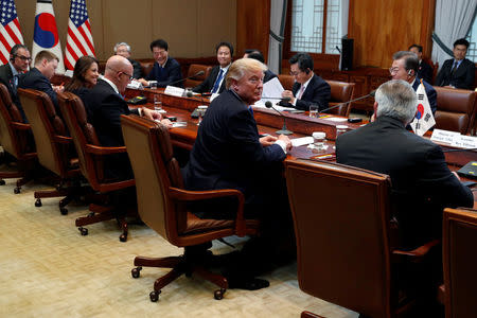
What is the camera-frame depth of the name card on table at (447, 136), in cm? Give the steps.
Opposite edges: (432, 130), (460, 135)
Real span across the line of sight ≈ 16.3 cm
Apparent span = √((460 - 432)² + (135 - 130)²) = 28 px
Focal length ≈ 530 px
Depth = focal length · real span / apparent span = 530 · 16.3 / 28 = 308.5 cm
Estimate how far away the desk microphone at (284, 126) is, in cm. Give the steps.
Opposite edges: (270, 100), (285, 134)
Real span across the line of sight ≈ 25.2 cm
Apparent span = √((285 - 270)² + (134 - 100)²) = 37 px
Depth = focal length · real span / apparent span = 530 · 25.2 / 37 = 361.0 cm
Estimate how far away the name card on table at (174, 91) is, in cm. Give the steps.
Opposite edges: (164, 89), (184, 93)
Real span across the line of sight ≈ 19.7 cm
Apparent span = √((184 - 164)² + (93 - 89)²) = 20 px
Depth = focal length · real span / apparent span = 530 · 19.7 / 20 = 522.0 cm
